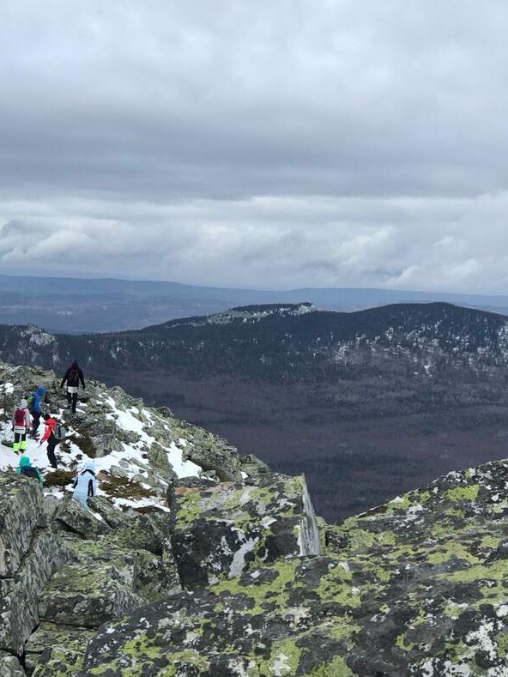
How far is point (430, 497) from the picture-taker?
10.9 metres

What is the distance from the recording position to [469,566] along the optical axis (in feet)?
23.9

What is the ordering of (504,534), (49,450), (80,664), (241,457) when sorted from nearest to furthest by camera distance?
(504,534)
(80,664)
(49,450)
(241,457)

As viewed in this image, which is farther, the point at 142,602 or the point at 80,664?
the point at 142,602

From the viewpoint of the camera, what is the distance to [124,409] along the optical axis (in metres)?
69.8

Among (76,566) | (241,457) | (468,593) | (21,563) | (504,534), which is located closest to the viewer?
(468,593)

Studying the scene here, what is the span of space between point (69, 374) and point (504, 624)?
52.9 m

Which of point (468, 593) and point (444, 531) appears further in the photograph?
point (444, 531)

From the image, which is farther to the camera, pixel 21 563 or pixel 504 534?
pixel 21 563

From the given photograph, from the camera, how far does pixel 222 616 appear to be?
705cm

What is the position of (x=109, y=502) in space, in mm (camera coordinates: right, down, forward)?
(-8205, 9328, 36461)

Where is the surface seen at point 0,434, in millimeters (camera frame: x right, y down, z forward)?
(-18794, 7165, 47750)

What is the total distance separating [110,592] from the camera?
14.9 m

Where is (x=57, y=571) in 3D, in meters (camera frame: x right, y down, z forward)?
(-4.78, 5.66, 15.50)

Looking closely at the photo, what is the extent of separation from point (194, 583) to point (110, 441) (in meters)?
43.2

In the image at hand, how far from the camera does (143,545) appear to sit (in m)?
23.3

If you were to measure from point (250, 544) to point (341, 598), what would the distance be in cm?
196

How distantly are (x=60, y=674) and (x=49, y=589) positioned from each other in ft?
12.7

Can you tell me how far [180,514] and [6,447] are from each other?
133 feet

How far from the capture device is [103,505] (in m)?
30.2

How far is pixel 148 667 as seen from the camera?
6.39 meters

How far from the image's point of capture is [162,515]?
29.9 m

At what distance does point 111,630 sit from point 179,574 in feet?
7.23
